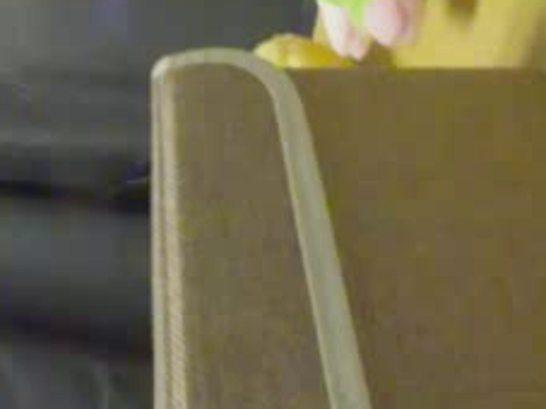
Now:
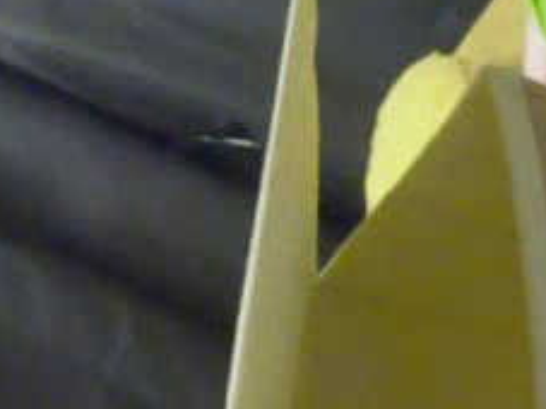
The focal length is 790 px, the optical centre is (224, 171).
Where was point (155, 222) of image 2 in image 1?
[103, 277]
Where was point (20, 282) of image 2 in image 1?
[2, 368]
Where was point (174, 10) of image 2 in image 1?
[56, 72]
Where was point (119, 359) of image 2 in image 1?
out of view
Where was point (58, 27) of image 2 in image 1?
out of view
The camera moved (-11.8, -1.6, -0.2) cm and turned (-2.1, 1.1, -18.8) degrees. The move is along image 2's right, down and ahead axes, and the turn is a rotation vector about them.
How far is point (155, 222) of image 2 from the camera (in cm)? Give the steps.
In image 1: (103, 277)
Lens distortion: too large to triangulate
Estimated depth: about 106.1 cm
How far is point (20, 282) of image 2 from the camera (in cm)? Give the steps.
In image 1: (2, 368)
Lens distortion: too large to triangulate
Estimated depth: about 95.7 cm
